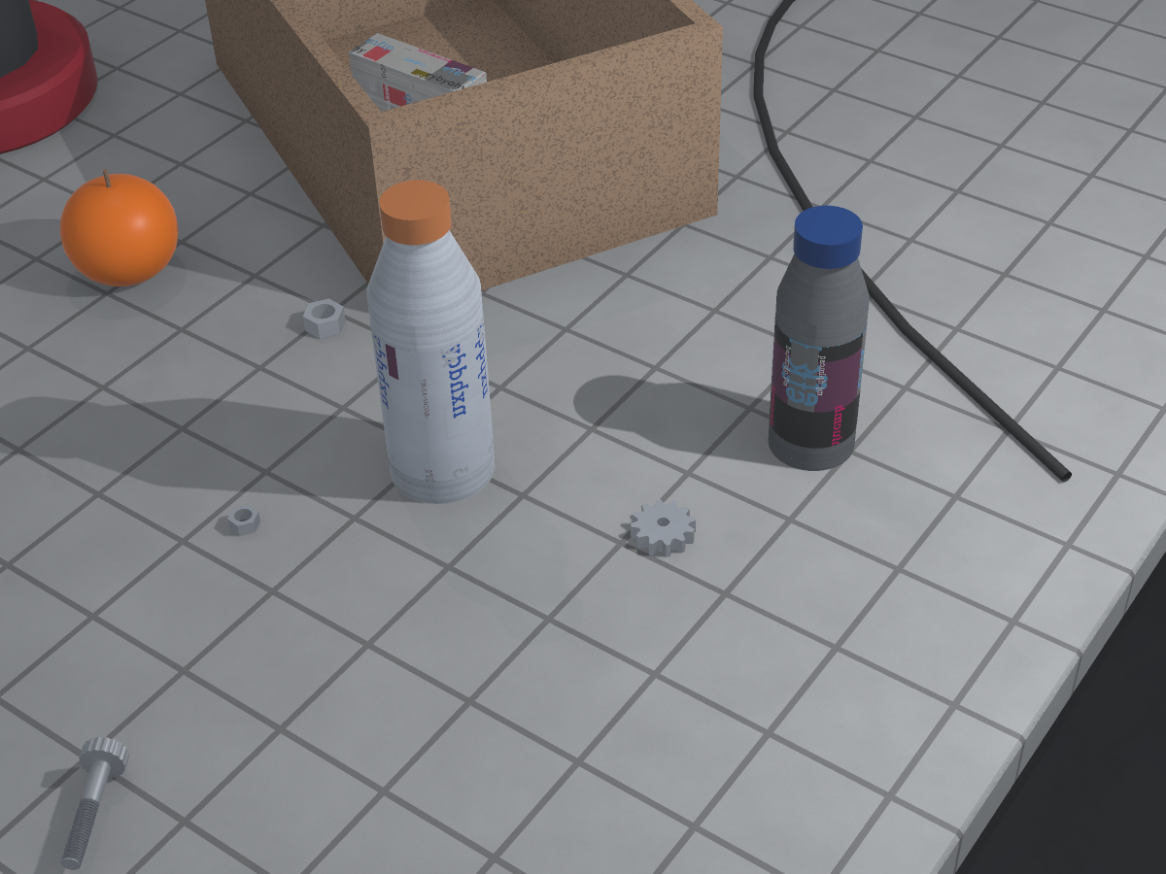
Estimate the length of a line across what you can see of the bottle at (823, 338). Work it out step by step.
Actual size ≈ 4.1 cm
Endpoints: (775, 335), (865, 341)
Apparent size = √((865 - 775)² + (341 - 335)²) = 90 px
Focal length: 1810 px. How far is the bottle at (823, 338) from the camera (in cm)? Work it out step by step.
Distance = focal length × actual size / apparent size = 1810 × 4.1 / 90 = 82.5 cm
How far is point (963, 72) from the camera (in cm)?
114.1
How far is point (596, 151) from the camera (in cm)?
96.5
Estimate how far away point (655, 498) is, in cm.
86.4
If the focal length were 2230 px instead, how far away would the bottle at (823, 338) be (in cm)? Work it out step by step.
Distance = focal length × actual size / apparent size = 2230 × 4.1 / 90 = 101.6 cm
